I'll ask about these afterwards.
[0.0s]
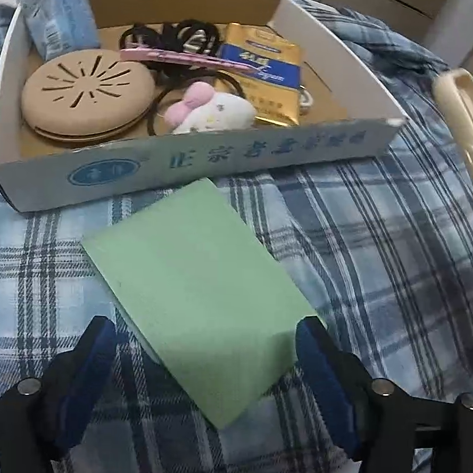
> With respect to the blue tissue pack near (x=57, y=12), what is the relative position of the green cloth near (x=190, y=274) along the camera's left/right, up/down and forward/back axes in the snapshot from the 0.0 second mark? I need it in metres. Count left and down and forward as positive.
-0.091, +0.163, -0.026
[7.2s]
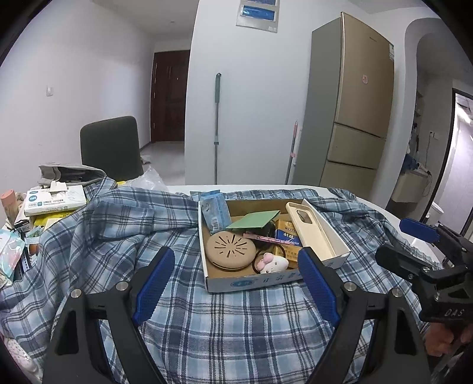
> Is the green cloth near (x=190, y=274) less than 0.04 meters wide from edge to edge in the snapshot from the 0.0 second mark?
nope
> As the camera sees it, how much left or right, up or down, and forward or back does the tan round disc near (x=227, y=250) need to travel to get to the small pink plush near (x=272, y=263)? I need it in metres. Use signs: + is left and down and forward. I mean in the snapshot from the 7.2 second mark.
-0.064, +0.010, -0.036
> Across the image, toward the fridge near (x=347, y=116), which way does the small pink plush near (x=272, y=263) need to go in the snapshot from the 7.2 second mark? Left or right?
right
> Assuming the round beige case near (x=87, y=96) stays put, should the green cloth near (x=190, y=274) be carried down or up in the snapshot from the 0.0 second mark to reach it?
up
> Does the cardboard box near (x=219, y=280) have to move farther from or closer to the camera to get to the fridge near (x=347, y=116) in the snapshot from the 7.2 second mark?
farther
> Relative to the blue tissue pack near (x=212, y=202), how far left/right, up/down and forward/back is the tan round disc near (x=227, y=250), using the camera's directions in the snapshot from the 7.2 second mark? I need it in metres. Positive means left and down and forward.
-0.028, +0.075, -0.042
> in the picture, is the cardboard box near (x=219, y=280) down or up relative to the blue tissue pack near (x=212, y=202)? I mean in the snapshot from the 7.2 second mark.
down
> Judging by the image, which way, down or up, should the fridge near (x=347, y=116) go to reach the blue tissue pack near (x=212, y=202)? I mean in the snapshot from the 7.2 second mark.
down
